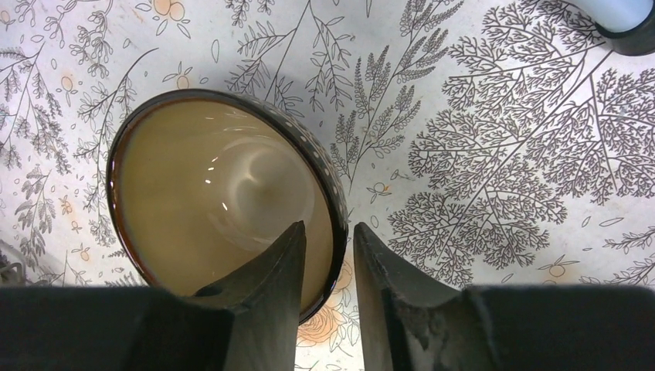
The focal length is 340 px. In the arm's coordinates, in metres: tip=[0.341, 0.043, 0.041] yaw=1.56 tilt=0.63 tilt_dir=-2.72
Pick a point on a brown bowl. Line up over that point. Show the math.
Brown bowl: pixel (208, 194)
Spot straight below the gripper: (328, 230)
Error right in the picture ≈ -0.072 m
Error up in the picture ≈ 0.005 m
Picture right, in the arm's axes = (cos(yaw), sin(yaw)) = (cos(1.56), sin(1.56)) = (0.011, 1.000)
Picture up, in the arm's axes = (-sin(yaw), cos(yaw)) = (-1.000, 0.011)
Move = error right × picture right + error up × picture up = -0.072 × (0.011, 1.000) + 0.005 × (-1.000, 0.011) = (-0.006, -0.072) m
Goal = tip + move = (0.341, 0.043) + (-0.006, -0.072) = (0.335, -0.029) m
Distance to move = √((-0.006)² + (-0.072)²) = 0.072 m
Lined up already (within 0.02 m)? 0.072 ≥ 0.02, so no
